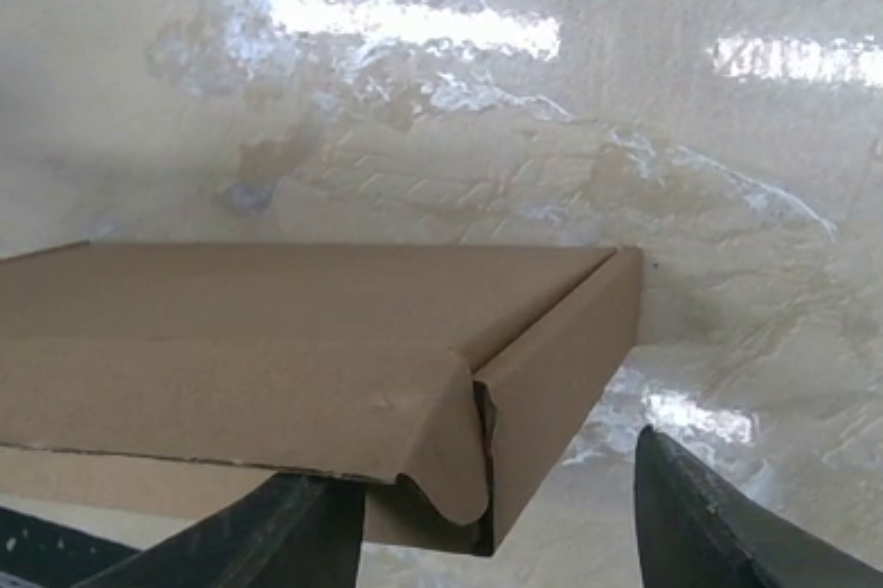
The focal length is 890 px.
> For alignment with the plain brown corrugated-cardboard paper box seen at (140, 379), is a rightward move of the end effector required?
no
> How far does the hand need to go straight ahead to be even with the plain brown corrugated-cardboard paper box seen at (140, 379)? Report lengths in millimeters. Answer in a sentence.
To be level with the plain brown corrugated-cardboard paper box seen at (140, 379), the gripper must still advance 7 millimeters.
